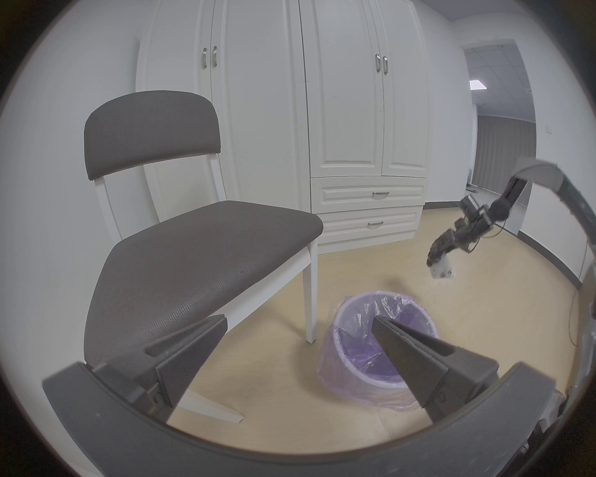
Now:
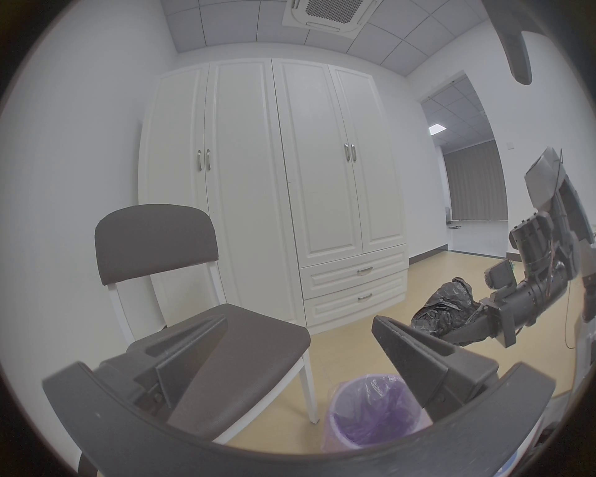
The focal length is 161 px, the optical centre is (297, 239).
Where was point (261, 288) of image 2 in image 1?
[267, 197]
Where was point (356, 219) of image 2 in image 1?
[380, 135]
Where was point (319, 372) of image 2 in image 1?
[319, 290]
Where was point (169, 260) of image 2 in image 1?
[164, 146]
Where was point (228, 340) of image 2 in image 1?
[222, 224]
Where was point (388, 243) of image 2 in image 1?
[409, 172]
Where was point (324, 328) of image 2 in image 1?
[329, 249]
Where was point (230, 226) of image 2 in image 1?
[237, 125]
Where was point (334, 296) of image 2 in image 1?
[344, 216]
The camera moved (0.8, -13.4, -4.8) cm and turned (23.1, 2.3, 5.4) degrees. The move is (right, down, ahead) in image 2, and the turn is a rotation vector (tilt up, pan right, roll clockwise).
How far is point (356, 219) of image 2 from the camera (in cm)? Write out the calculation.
Match in image 1: (380, 135)
Lens distortion: too large to triangulate
Depth by eye ≈ 89.3 cm
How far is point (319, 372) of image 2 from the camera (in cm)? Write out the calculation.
Match in image 1: (319, 290)
Lens distortion: too large to triangulate
Depth by eye ≈ 61.2 cm
